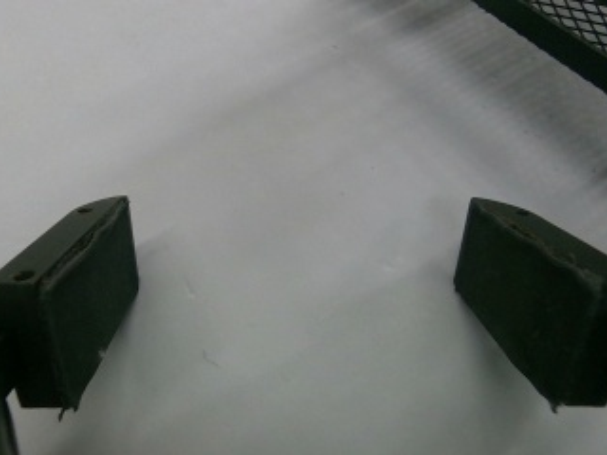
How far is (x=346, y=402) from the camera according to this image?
0.122 m

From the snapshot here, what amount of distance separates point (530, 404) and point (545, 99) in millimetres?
123

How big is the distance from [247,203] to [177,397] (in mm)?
66

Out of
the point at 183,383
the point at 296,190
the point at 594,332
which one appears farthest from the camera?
the point at 296,190

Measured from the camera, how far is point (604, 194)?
162 mm

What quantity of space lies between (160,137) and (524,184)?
0.138m

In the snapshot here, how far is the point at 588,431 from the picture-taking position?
109 millimetres

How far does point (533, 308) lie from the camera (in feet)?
0.286

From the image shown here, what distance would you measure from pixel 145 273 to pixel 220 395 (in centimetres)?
4.5

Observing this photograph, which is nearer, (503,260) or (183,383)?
(503,260)

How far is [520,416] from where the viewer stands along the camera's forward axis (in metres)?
0.126

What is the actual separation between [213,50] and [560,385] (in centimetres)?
16.5

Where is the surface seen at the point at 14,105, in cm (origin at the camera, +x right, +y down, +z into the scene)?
(-11.3, -4.8, 15.1)

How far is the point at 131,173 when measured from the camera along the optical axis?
0.473ft

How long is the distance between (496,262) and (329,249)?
2.19 inches

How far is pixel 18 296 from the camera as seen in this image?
0.211 ft

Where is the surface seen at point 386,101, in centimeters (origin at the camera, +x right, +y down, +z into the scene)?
(3.3, -5.1, 16.9)

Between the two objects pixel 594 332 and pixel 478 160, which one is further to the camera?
pixel 478 160

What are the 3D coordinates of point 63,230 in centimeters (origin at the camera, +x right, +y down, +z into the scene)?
(-5.0, 0.1, 8.1)

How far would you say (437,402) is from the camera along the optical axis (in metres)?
0.125

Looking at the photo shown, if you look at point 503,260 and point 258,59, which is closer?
point 503,260

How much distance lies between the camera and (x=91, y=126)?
0.493 feet

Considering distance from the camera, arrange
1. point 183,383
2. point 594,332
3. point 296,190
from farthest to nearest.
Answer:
point 296,190 → point 183,383 → point 594,332
